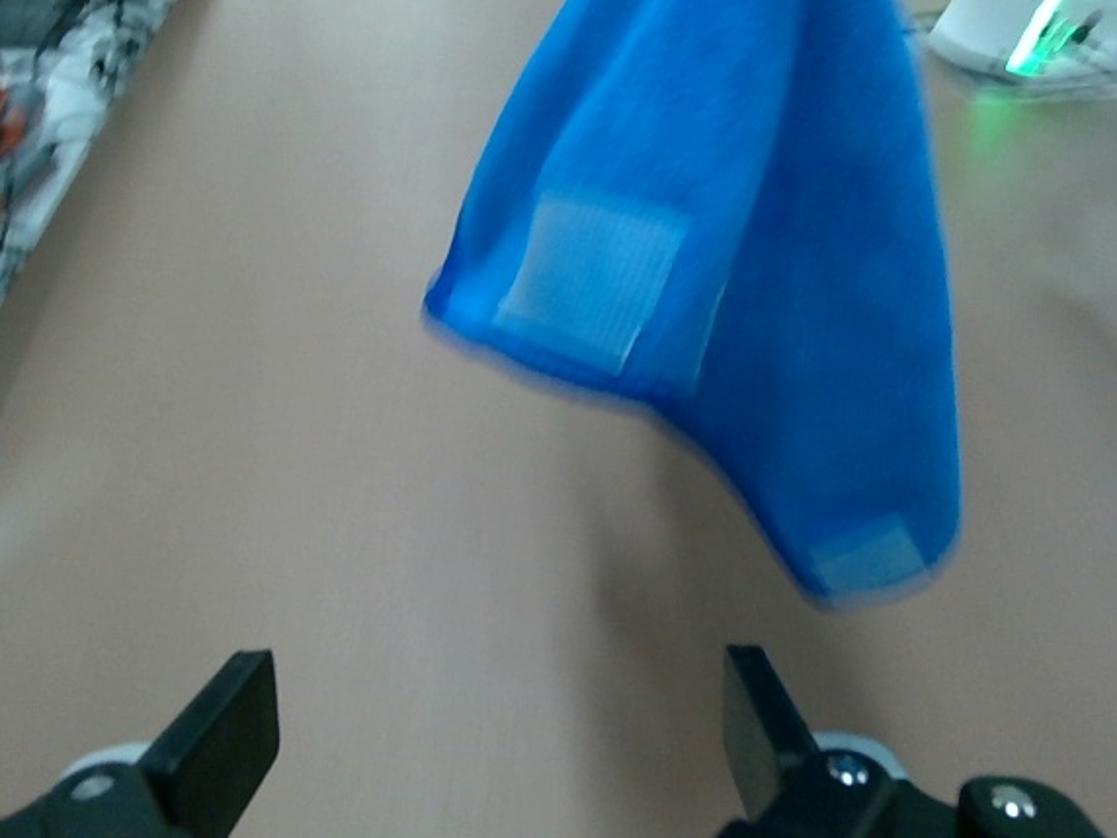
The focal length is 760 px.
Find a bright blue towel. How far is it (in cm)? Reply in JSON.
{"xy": [698, 237], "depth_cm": 20.2}
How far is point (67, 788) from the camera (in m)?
0.103
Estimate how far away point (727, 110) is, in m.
0.196
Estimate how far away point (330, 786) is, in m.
0.367
